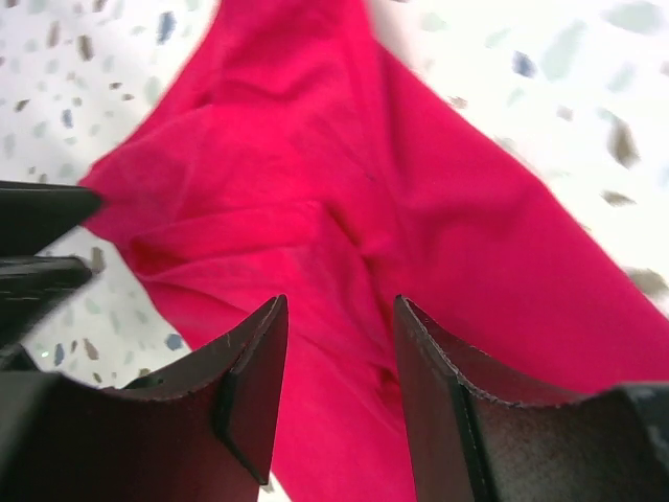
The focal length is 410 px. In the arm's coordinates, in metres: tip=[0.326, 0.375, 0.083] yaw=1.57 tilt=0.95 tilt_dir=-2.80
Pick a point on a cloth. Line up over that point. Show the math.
Cloth: pixel (296, 167)
Where the gripper would land: (384, 295)
Error right in the image ≈ -0.050 m
Error up in the image ≈ 0.065 m
Image right, in the arm's axes = (cos(yaw), sin(yaw)) = (cos(1.57), sin(1.57)) = (0.001, 1.000)
Image up, in the arm's axes = (-sin(yaw), cos(yaw)) = (-1.000, 0.001)
Move = error right · image right + error up · image up = -0.050 · (0.001, 1.000) + 0.065 · (-1.000, 0.001) = (-0.065, -0.050) m
Goal = tip + move = (0.326, 0.375) + (-0.065, -0.050) = (0.261, 0.325) m
Distance to move = √((-0.065)² + (-0.050)²) = 0.082 m
Lined up before moving (within 0.02 m)? 0.082 ≥ 0.02, so no
